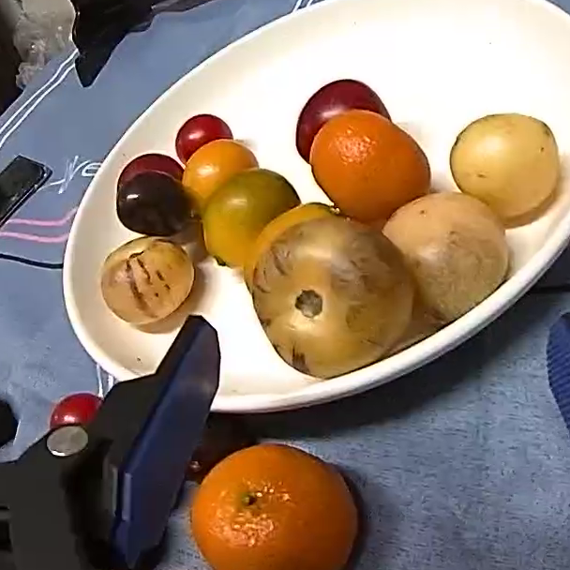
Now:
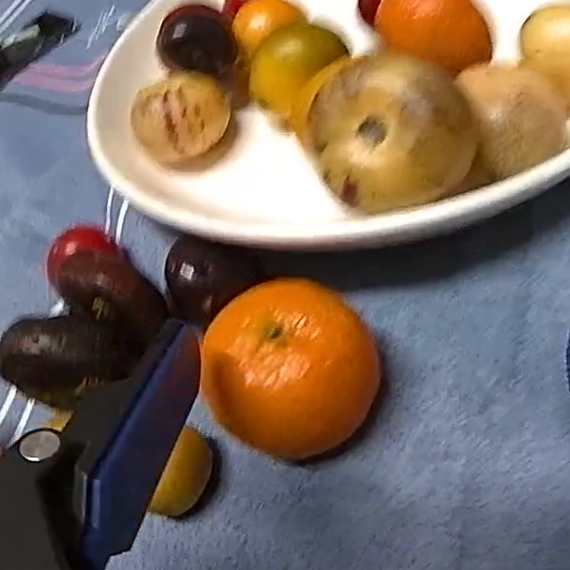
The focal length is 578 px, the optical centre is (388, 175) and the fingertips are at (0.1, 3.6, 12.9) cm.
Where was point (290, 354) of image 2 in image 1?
[266, 517]
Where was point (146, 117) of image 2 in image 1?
[114, 288]
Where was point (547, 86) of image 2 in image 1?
[481, 213]
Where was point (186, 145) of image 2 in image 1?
[155, 309]
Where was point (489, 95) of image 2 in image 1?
[423, 238]
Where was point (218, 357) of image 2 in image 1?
[203, 528]
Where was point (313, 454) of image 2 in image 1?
out of view
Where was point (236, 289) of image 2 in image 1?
[219, 452]
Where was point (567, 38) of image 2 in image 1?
[495, 158]
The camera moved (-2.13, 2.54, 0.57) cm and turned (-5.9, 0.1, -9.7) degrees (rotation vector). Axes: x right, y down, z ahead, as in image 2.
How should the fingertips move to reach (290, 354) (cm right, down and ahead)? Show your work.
Match in image 1: (266, 517)
Lens distortion: too large to triangulate
Estimated depth ≈ 12.4 cm
Right of the camera ≈ -2.2 cm
Down from the camera ≈ 4.0 cm
Offset = (right, down, depth) − fingertips = (-2.2, 4.0, 12.4) − (0.1, 3.6, 12.9) = (-2.3, 0.4, -0.5) cm
Between the fingers? maybe
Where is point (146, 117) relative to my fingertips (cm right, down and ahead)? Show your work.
Match in image 1: (114, 288)
Lens distortion: too large to triangulate
Estimated depth ≈ 20.1 cm
Right of the camera ≈ -9.0 cm
Down from the camera ≈ -2.2 cm
Offset = (right, down, depth) − fingertips = (-9.0, -2.2, 20.1) − (0.1, 3.6, 12.9) = (-9.1, -5.8, 7.2) cm
Between the fingers? no
